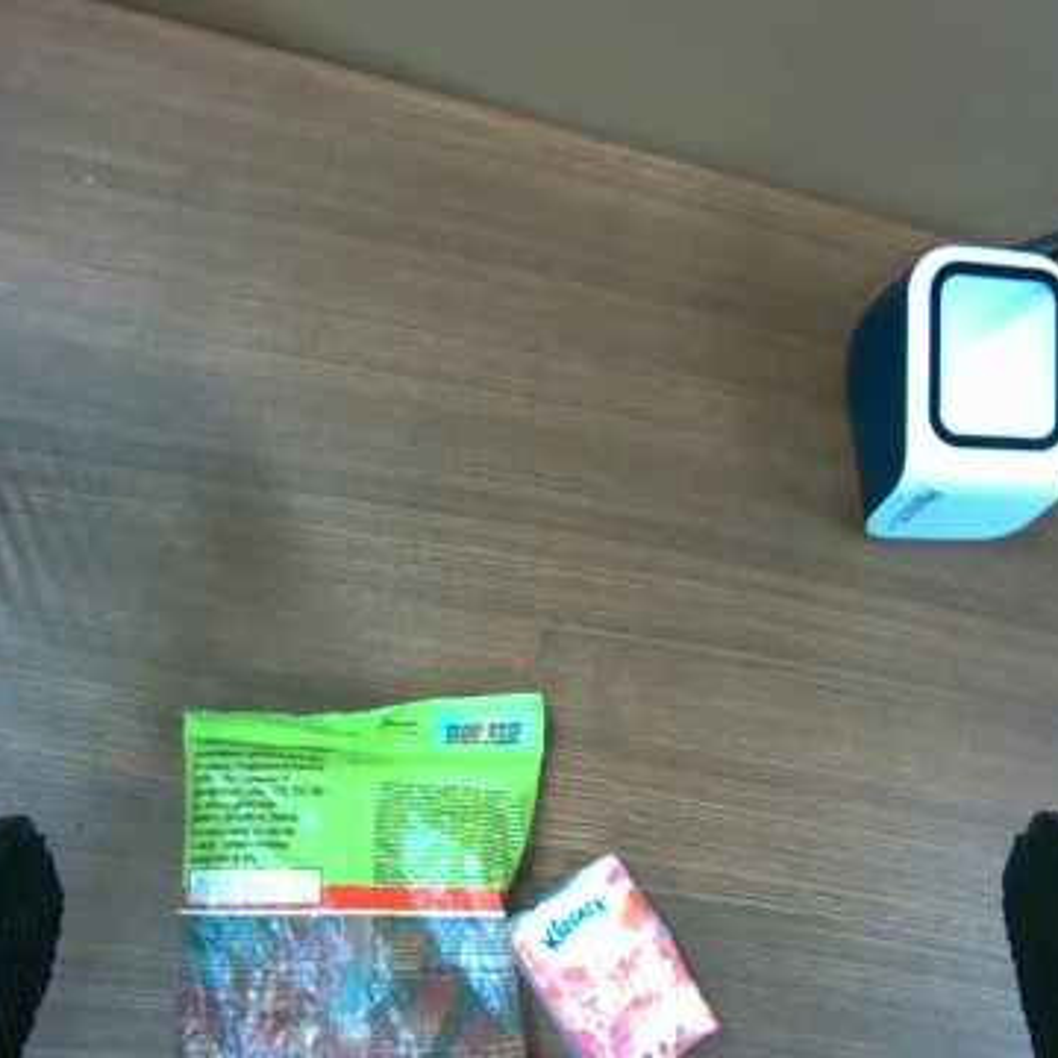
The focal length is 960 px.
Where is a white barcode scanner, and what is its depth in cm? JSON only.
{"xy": [962, 348], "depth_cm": 42.8}
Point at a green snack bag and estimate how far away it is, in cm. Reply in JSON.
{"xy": [362, 809], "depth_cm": 36.3}
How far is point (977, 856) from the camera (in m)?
0.430
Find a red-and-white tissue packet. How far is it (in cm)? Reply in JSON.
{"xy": [598, 953], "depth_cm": 35.5}
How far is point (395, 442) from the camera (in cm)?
44.6
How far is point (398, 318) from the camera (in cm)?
46.9
